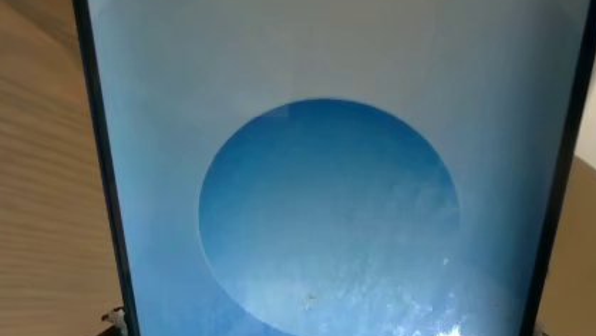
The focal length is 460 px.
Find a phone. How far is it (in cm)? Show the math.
Pixel: (330, 205)
Edges: (105, 190), (562, 190)
Apparent size = 562 - 105 = 457 px
Real size ≈ 7.6 cm
Distance from the camera = focal length * real size / apparent size = 460 * 7.6 / 457 = 7.6 cm
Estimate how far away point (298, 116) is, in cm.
7.3
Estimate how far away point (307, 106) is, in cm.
7.3
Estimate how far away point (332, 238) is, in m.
0.080
